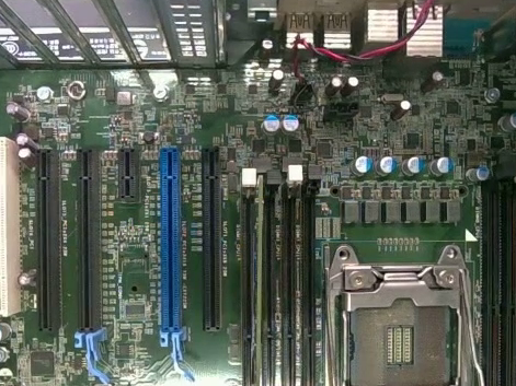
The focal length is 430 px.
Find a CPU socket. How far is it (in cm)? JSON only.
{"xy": [401, 360], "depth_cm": 21.9}
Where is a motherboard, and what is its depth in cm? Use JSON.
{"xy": [176, 240], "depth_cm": 21.4}
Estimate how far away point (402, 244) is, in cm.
22.1
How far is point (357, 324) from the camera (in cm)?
21.8
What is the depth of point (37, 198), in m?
0.212
